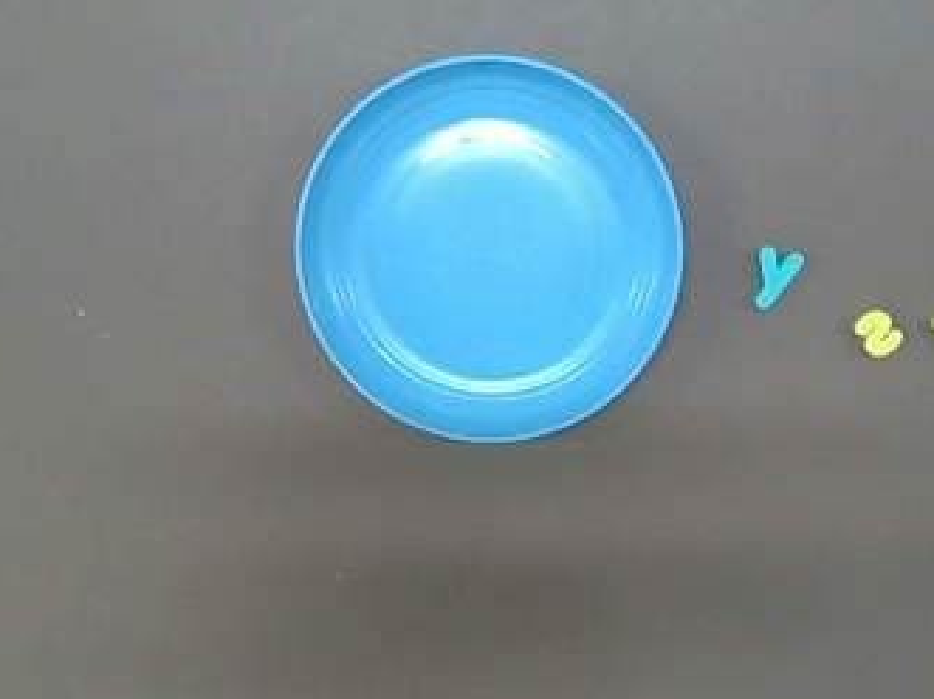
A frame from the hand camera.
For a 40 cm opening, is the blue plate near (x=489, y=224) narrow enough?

Yes

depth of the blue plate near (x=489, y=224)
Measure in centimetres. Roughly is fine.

57

